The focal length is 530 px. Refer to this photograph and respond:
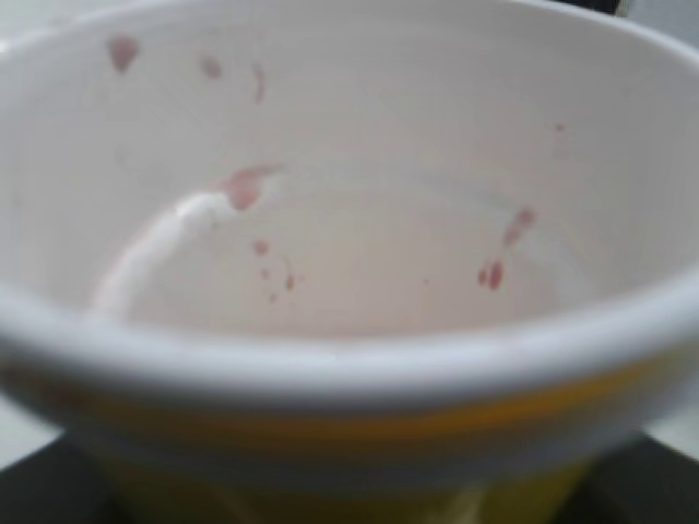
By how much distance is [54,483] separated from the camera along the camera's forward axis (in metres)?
0.06

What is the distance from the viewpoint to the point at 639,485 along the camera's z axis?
61 mm

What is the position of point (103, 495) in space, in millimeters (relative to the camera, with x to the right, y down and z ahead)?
(-27, 28, 59)

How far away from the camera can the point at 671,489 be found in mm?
59

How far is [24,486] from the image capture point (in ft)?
0.20

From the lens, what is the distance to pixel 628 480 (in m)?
0.06

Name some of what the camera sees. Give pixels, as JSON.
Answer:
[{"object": "cup", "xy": [350, 218]}]

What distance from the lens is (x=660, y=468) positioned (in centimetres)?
6.5

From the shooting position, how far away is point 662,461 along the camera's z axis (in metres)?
0.07

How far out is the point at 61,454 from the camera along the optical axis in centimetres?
6.8

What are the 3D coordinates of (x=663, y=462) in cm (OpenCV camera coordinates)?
(3.9, 2.8, 6.8)
